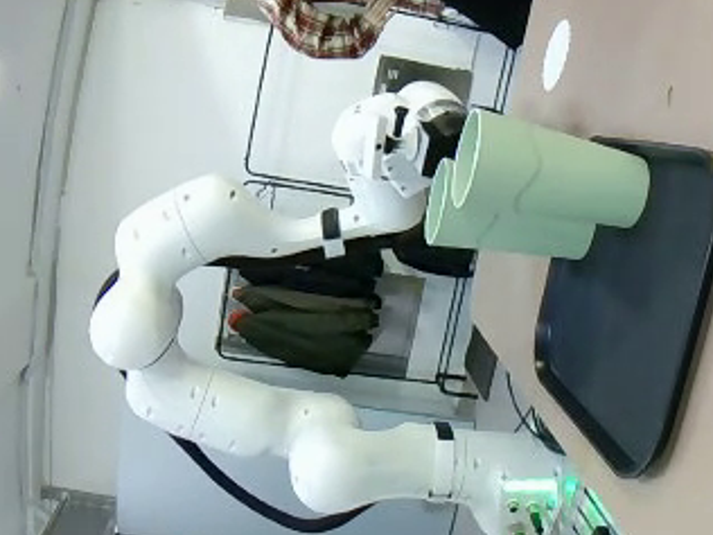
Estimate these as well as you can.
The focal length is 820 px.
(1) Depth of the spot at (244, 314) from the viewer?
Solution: 4.4 m.
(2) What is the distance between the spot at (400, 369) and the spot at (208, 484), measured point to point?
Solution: Best guess: 1.4 m.
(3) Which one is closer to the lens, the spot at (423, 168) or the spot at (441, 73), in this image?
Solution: That's the spot at (423, 168).
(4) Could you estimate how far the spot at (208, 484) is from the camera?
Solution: The depth is 4.4 m.
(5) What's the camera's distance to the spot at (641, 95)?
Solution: It's 0.7 m away.
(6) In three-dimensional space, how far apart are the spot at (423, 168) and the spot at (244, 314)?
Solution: Around 3.5 m, point to point.
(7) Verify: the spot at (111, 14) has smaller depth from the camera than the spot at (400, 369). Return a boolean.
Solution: True
